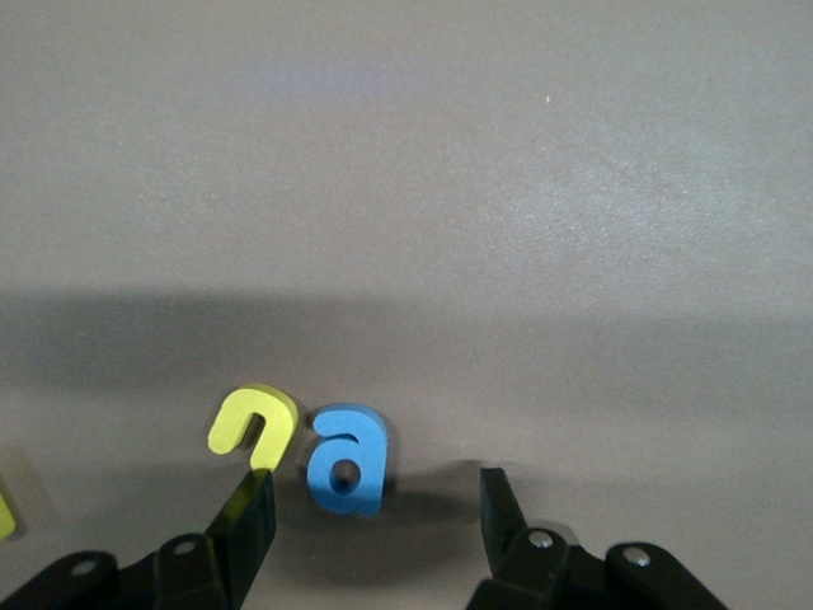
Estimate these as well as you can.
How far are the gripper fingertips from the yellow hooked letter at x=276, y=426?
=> 0.040 m
